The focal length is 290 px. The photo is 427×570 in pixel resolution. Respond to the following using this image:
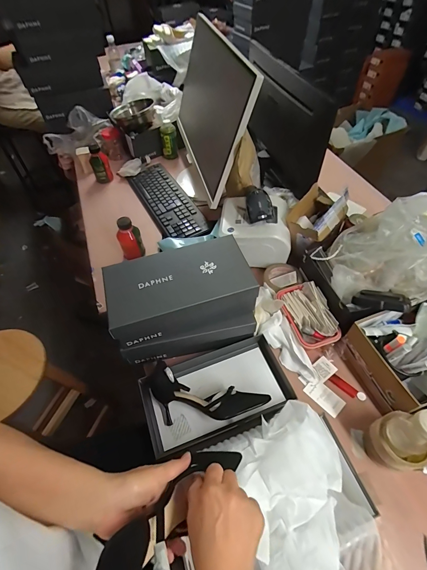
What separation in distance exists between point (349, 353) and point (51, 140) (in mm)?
1232

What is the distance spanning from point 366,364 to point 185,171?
1018 mm

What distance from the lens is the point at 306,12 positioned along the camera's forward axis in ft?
4.205

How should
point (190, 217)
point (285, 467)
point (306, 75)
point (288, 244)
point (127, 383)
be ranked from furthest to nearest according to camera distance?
point (306, 75) > point (127, 383) > point (190, 217) > point (288, 244) > point (285, 467)

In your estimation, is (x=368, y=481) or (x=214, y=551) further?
(x=368, y=481)

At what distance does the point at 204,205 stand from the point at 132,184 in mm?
294

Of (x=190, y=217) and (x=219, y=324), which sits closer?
(x=219, y=324)

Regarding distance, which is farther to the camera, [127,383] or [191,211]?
[127,383]

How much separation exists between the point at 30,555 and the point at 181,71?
1.550 metres

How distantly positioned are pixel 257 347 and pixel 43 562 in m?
0.512

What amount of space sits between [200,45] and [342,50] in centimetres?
103.1

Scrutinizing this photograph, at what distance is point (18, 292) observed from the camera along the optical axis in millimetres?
1553

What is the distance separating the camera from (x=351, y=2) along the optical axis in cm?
142.9

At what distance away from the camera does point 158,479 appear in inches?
13.31

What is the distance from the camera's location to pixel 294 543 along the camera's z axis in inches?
15.64

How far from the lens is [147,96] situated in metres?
1.193

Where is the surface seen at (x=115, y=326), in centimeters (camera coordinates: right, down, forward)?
(-18.1, 7.8, 52.6)

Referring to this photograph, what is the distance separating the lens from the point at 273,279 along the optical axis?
803mm

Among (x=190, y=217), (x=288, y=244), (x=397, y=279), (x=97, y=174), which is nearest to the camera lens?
(x=397, y=279)

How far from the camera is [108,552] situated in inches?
10.76

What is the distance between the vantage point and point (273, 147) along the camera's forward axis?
94.8 centimetres

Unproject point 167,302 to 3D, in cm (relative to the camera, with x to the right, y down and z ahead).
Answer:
(-9.0, 3.5, 55.4)

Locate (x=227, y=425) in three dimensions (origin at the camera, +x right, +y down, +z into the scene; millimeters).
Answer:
(29, 290, 587)
